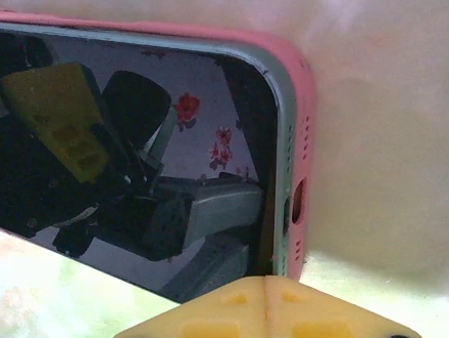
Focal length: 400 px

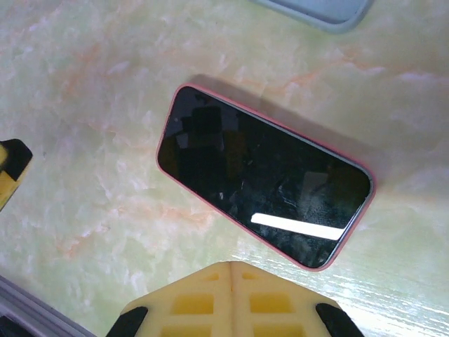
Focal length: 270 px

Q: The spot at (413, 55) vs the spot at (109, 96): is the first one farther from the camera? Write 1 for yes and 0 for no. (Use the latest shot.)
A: 0
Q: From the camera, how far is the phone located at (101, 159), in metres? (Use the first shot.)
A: 0.111
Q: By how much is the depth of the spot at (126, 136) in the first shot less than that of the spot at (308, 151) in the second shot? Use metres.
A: 0.064
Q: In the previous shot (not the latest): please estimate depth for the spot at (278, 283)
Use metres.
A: 0.085
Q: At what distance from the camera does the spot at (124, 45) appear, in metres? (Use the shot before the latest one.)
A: 0.091
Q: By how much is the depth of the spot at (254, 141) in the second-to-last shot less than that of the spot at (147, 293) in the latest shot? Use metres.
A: 0.161
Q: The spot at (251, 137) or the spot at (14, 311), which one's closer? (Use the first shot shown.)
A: spot at (251, 137)
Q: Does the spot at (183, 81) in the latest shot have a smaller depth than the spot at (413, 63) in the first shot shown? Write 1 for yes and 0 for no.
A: 0
